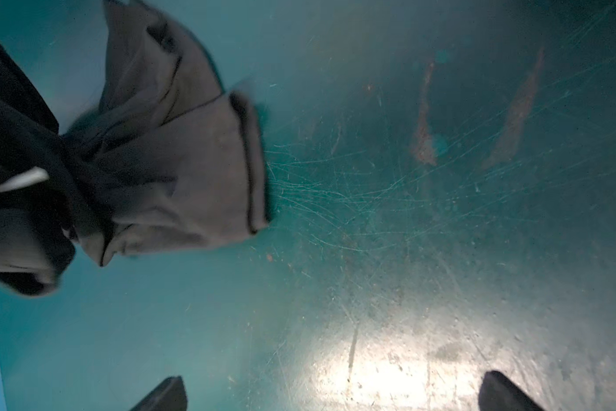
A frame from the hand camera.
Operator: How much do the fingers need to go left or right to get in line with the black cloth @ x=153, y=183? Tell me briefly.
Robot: Roughly 5.8 in left for the black cloth @ x=153, y=183.
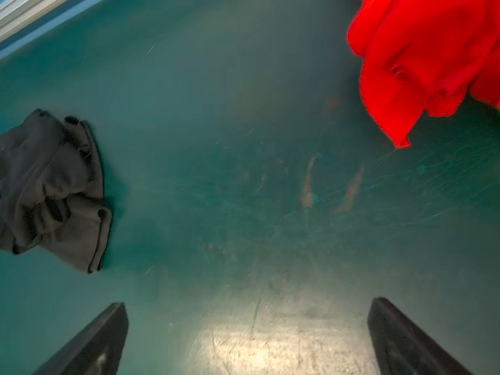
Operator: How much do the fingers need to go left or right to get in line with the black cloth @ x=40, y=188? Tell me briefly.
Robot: Roughly 10.8 in left for the black cloth.
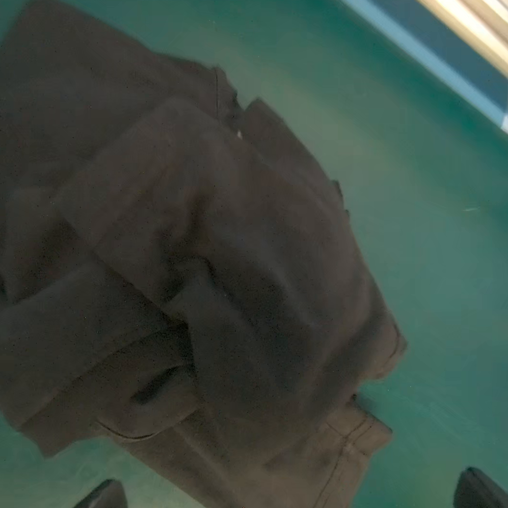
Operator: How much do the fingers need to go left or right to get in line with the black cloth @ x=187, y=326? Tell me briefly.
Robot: Roughly 1.8 in left for the black cloth @ x=187, y=326.
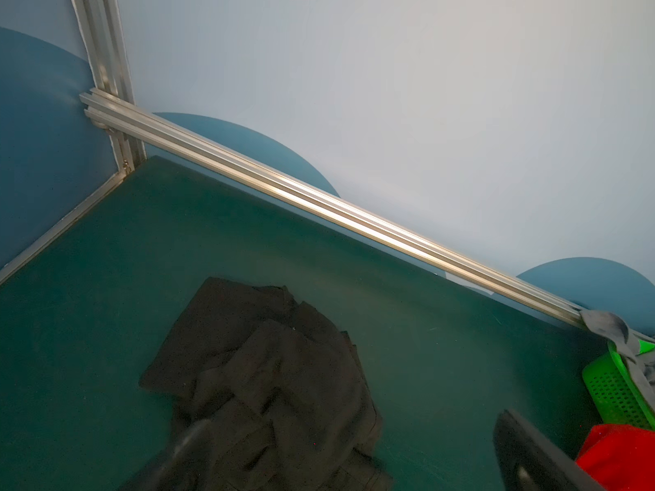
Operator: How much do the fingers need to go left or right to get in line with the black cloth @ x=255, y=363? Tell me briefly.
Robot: Roughly 3.8 in left for the black cloth @ x=255, y=363.
